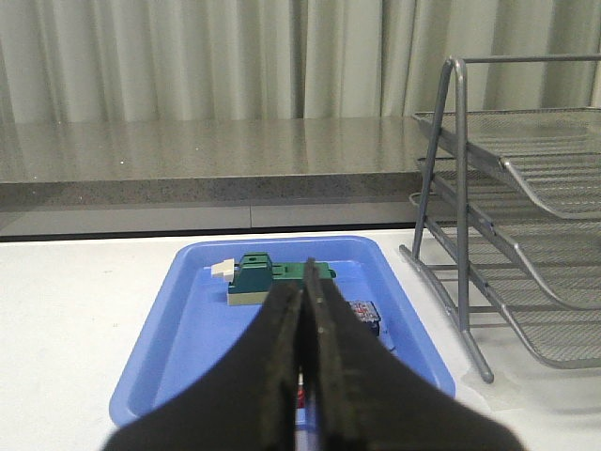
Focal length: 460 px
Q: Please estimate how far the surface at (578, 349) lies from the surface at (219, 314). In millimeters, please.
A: 355 millimeters
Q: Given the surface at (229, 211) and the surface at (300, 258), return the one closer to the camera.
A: the surface at (300, 258)
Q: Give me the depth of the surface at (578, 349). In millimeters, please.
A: 427 millimeters
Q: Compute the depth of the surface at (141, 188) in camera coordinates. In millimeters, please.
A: 697 millimeters
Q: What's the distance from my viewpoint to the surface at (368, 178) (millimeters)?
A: 708 millimeters
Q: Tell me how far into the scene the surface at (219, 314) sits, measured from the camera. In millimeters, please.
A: 507 millimeters
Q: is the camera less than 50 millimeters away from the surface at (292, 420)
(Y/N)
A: N
